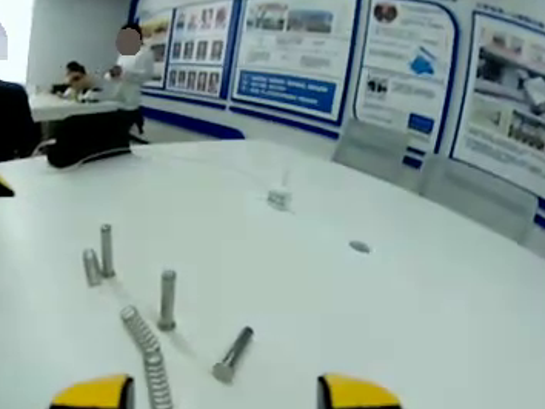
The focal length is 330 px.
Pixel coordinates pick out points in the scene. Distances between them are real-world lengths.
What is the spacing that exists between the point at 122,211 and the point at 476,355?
20.78 inches

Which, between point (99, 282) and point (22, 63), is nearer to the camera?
point (99, 282)

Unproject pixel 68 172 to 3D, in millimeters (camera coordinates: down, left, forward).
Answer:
(-73, 418, 573)

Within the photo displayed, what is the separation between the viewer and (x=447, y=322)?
0.349 m

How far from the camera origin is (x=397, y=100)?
6.657 ft

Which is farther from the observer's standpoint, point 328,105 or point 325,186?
point 328,105

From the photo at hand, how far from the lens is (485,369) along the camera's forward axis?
0.889 feet

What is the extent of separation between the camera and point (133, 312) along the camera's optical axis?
0.256 meters

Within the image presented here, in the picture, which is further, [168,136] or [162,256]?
[168,136]

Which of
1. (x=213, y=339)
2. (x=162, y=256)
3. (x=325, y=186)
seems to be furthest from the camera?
(x=325, y=186)

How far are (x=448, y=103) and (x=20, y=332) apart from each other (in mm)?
2246

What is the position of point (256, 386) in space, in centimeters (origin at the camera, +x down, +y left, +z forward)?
(14.0, 0.9, 22.2)

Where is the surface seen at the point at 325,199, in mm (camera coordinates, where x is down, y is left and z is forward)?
(-13, -118, 713)

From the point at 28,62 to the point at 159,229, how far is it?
449.4 cm

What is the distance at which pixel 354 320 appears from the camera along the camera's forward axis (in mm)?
327

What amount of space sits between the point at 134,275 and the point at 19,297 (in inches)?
5.07

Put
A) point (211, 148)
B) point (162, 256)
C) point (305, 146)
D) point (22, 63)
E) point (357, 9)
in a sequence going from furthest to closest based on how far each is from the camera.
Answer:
1. point (22, 63)
2. point (305, 146)
3. point (357, 9)
4. point (211, 148)
5. point (162, 256)

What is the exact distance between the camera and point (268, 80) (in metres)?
2.697

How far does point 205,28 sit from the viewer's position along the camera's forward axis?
3.056 meters

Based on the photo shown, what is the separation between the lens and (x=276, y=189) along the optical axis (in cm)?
57.2

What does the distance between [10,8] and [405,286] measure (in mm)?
4877

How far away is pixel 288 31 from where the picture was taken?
245.1 centimetres

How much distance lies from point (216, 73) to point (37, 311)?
3.221 metres
